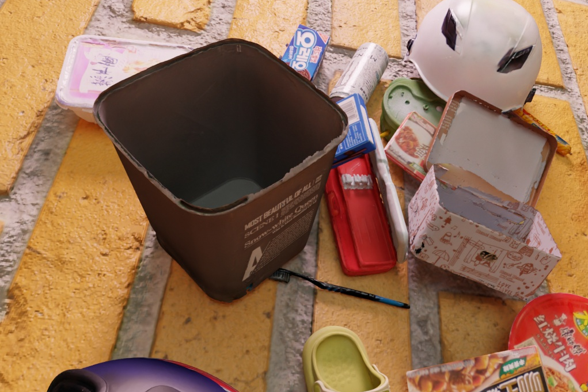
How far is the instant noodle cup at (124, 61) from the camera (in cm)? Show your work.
Endpoints: (87, 121), (188, 45)
Actual size ≈ 17.7 cm
Size in pixels = √((188 - 87)² + (121 - 45)²) = 126 px
Focal length ≈ 530 px
Depth = focal length · actual size / size in pixels = 530 · 17.7 / 126 = 74.5 cm
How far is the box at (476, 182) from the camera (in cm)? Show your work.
Endpoints: (521, 118), (458, 275)
Actual size ≈ 23.1 cm
Size in pixels = √((521 - 458)² + (275 - 118)²) = 169 px
Depth = focal length · actual size / size in pixels = 530 · 23.1 / 169 = 72.4 cm
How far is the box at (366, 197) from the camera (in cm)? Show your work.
Endpoints: (369, 118), (403, 261)
Actual size ≈ 19.7 cm
Size in pixels = √((403 - 369)² + (261 - 118)²) = 147 px
Depth = focal length · actual size / size in pixels = 530 · 19.7 / 147 = 71.0 cm
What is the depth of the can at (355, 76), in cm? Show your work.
Endpoints: (373, 42), (335, 101)
Actual size ≈ 11.3 cm
Size in pixels = √((373 - 335)² + (101 - 42)²) = 70 px
Depth = focal length · actual size / size in pixels = 530 · 11.3 / 70 = 85.6 cm
